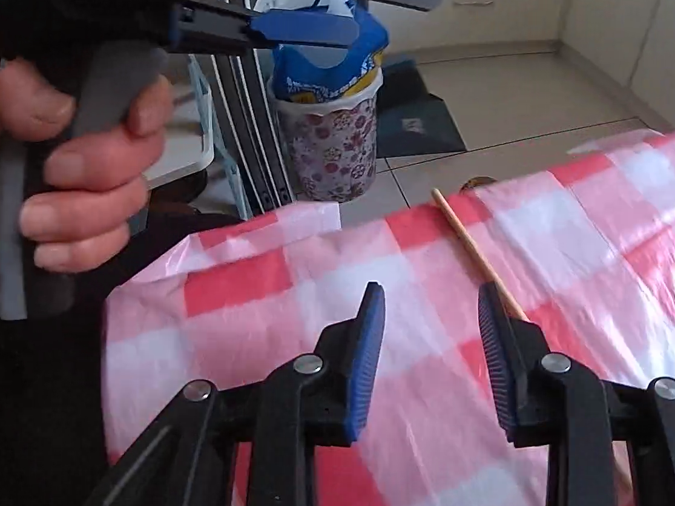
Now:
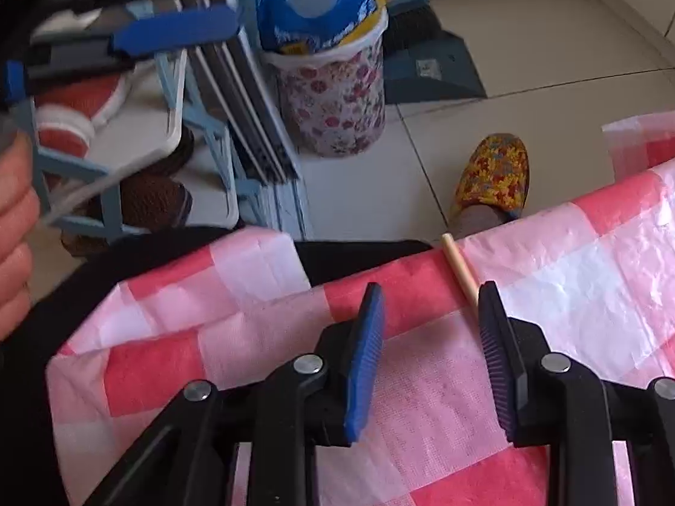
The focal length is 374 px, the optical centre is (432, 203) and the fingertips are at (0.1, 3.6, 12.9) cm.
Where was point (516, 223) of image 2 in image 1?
[500, 184]
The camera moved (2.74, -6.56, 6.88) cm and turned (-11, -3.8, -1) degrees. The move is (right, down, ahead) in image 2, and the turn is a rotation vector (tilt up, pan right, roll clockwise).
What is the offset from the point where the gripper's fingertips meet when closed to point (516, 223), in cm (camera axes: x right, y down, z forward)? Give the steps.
In image 1: (500, 184)
Lens distortion: small
Without the rotation = (500, 184) rotated by (11, 3.8, 1) degrees = (529, 111)
Shift in y = 111 − 223 = -112 px
Pixels from centre = 111 − 203 = -92 px
Depth = (focal length × move down − pixels from centre × move ahead) / shift = (374 × (-6.56) − (-92) × 6.88) / (-112) = (-2453.44 − (-632.96)) / (-112) = -1820.48 / (-112) = 16.3 cm
Right of the camera = (x − centre x) × depth / focal length = (516 − 432) × 16.3 / 374 = 3.7 cm
Down from the camera = (y − centre y) × depth / focal length = (223 − 203) × 16.3 / 374 = 0.9 cm
From the fingertips = (right, down, depth) − fingertips = (3.7, 0.9, 16.3) − (0.1, 3.6, 12.9) = (3.6, -2.7, 3.4) cm
Is that point where the fingertips would close? no
